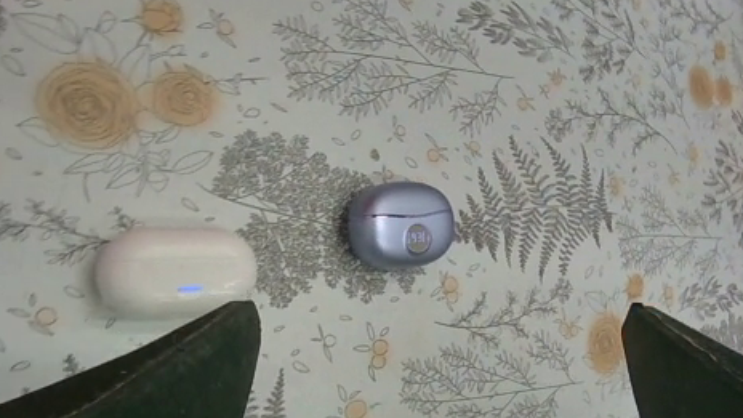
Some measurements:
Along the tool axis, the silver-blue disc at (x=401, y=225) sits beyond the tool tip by 0.141m.
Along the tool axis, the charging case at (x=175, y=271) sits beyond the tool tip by 0.081m.
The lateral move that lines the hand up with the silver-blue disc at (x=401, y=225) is 0.024m to the left.
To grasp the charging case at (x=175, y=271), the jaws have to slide left.
